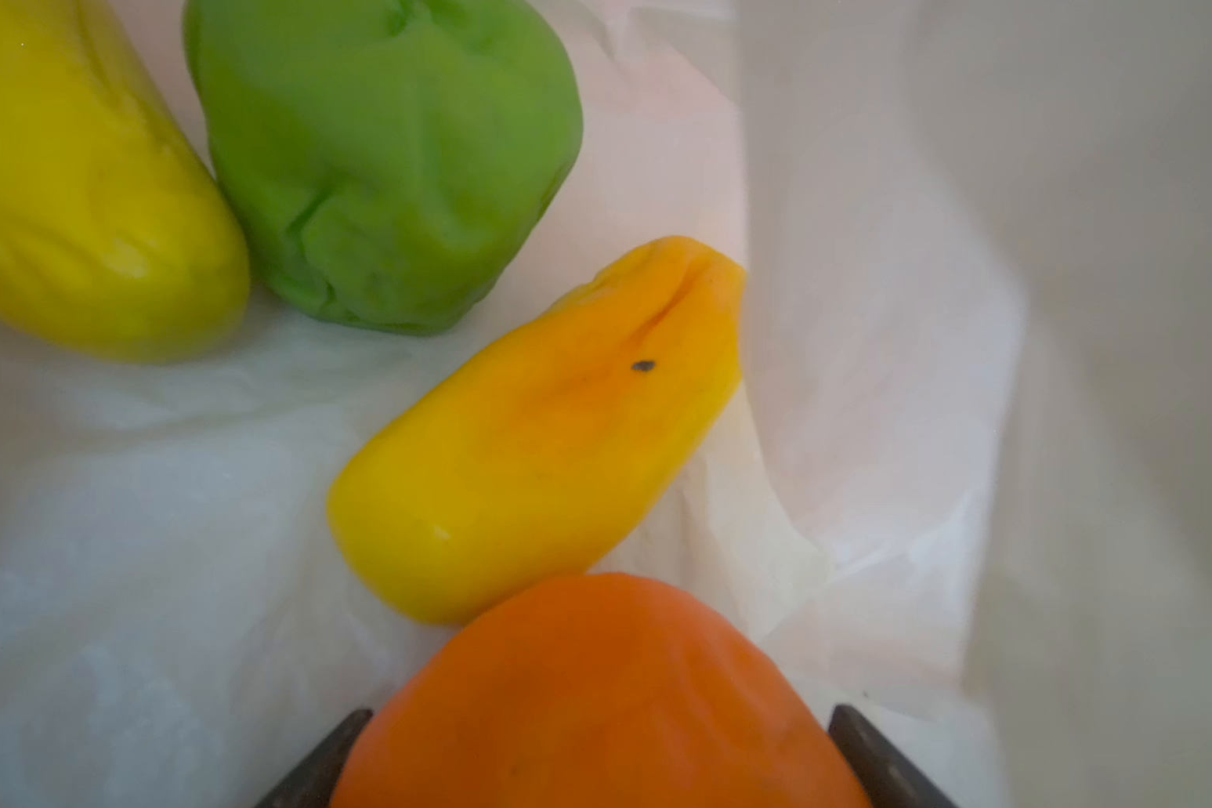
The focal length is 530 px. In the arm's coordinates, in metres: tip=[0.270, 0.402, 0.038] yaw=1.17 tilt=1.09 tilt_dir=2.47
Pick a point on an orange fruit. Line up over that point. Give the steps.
Orange fruit: pixel (597, 801)
Spot straight below the gripper: (592, 736)
Offset right in the picture ≈ -0.014 m
Offset up in the picture ≈ -0.009 m
Picture right, in the arm's axes = (cos(yaw), sin(yaw)) = (cos(1.17), sin(1.17)) = (0.390, 0.921)
Picture up, in the arm's axes = (-sin(yaw), cos(yaw)) = (-0.921, 0.390)
Move = offset right · picture right + offset up · picture up = -0.014 · (0.390, 0.921) + (-0.009) · (-0.921, 0.390) = (0.003, -0.016) m
New position = tip + move = (0.270, 0.402) + (0.003, -0.016) = (0.273, 0.386) m
Distance to move = √(0.003² + (-0.016)²) = 0.016 m
Already lined up (within 0.02 m)? 0.016 < 0.02, so yes
